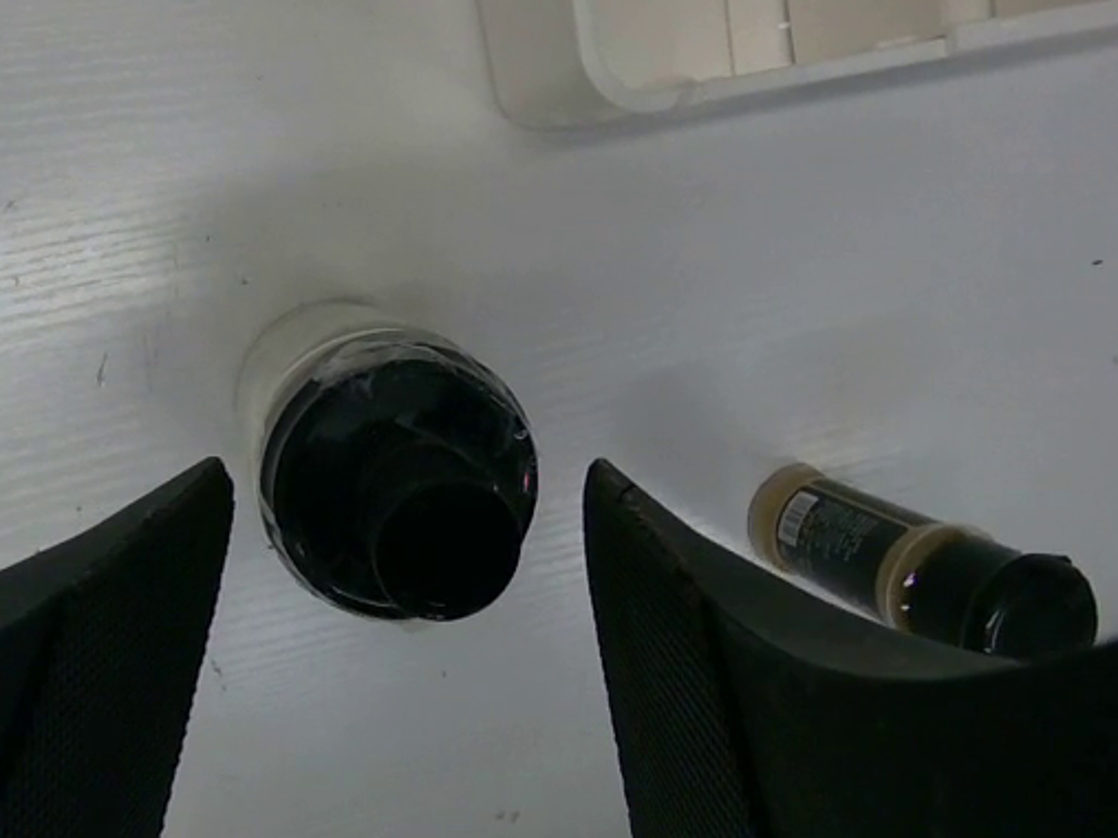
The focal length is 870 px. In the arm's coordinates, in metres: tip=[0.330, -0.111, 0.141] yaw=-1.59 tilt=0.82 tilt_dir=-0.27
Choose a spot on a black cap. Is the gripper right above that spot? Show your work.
Black cap: at (393, 475)
Where the gripper would land: (394, 465)
Gap right in the picture ≈ -0.001 m
Gap up in the picture ≈ -0.002 m
Picture right, in the arm's axes = (cos(yaw), sin(yaw)) = (cos(-1.59), sin(-1.59)) = (-0.019, -1.000)
Picture up, in the arm's axes = (-sin(yaw), cos(yaw)) = (1.000, -0.019)
Move = gap right × picture right + gap up × picture up = -0.001 × (-0.019, -1.000) + (-0.002) × (1.000, -0.019) = (-0.002, 0.001) m
Goal = tip + move = (0.330, -0.111) + (-0.002, 0.001) = (0.328, -0.110) m
Length of the move = √((-0.002)² + 0.001²) = 0.002 m
Lined up (within 0.02 m)? 0.002 < 0.02, so yes
